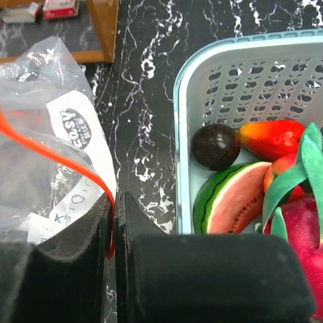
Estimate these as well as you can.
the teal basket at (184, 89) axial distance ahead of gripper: 0.140 metres
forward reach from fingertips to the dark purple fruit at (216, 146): 0.159 metres
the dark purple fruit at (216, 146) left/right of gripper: right
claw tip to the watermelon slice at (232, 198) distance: 0.225 metres
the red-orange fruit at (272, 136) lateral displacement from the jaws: right: 0.192 metres
